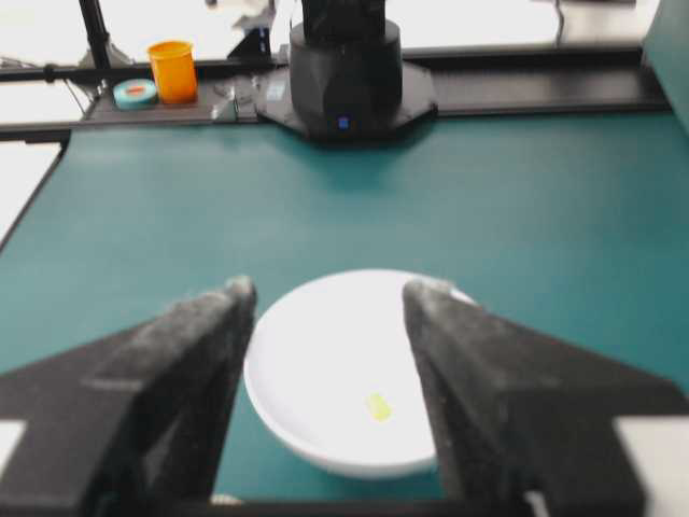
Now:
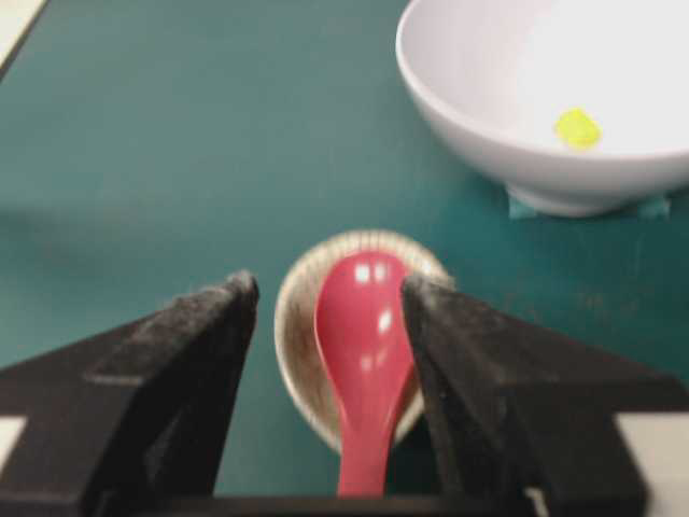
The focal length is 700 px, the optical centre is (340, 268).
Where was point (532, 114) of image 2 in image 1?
[351, 397]
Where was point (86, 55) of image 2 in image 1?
[28, 308]
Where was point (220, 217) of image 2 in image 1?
hidden
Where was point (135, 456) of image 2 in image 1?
on the gripper
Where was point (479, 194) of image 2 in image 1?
hidden
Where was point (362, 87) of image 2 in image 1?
hidden
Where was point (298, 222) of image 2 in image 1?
hidden
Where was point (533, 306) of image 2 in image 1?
out of view
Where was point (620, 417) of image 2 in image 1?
on the gripper
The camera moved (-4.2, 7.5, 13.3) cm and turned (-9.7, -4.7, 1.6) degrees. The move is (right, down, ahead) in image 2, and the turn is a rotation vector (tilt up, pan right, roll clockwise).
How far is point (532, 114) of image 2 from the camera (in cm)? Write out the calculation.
Same point in image 1: (351, 397)
Lens distortion: small
With the camera's turn undone = (351, 397) rotated by (9.7, 4.7, -1.6) degrees = (410, 276)
Shift in y = 276 - 114 = 162 px
Pixels from centre = 276 - 268 = 8 px
Depth = (focal length · move down - pixels from centre · move ahead) / shift = (700 · 7.5 - 8 · 13.3) / 162 = (5250 - 106.4) / 162 = 5143.6 / 162 = 31.8 cm
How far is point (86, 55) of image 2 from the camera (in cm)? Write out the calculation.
Same point in image 1: (28, 308)
Lens distortion: small
With the camera's turn undone = (28, 308) rotated by (9.7, 4.7, -1.6) degrees = (93, 197)
Shift in y = 197 - 55 = 142 px
Pixels from centre = 197 - 268 = -71 px
Depth = (focal length · move down - pixels from centre · move ahead) / shift = (700 · 7.5 - (-71) · 13.3) / 142 = (5250 - (-944.3)) / 142 = 6194.3 / 142 = 43.6 cm
